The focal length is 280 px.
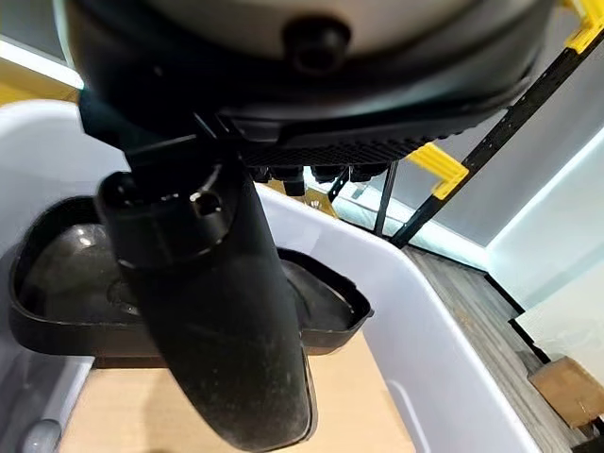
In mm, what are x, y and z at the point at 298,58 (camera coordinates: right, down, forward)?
(0, -27, 44)

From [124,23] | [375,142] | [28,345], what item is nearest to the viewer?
[124,23]

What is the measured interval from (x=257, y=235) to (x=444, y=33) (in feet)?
0.161

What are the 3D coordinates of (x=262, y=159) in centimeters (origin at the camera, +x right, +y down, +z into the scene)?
(-0.9, -1.7, 6.5)

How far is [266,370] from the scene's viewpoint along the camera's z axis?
7.0 centimetres

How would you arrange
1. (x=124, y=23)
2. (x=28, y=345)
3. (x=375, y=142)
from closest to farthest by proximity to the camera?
(x=124, y=23) < (x=375, y=142) < (x=28, y=345)

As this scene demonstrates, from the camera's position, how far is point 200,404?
0.068 metres

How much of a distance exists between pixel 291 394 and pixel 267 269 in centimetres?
3.7

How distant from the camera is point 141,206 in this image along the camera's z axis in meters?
0.055

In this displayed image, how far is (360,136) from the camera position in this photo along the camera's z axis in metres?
0.059

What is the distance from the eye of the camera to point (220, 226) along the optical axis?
0.057m

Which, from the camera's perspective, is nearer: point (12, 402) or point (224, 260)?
point (224, 260)

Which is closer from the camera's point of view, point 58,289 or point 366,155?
point 366,155

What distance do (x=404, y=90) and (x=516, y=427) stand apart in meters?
0.250

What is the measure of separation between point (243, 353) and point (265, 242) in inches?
1.04

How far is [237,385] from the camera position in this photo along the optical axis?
2.67 inches

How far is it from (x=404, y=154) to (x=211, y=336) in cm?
6.2

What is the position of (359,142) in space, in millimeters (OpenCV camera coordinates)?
(13, -20, 62)

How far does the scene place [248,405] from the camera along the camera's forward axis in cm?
7.1

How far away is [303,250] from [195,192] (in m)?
0.250

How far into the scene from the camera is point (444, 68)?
0.045 metres

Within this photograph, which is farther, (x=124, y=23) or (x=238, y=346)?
(x=238, y=346)

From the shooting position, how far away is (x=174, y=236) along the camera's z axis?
0.055 m
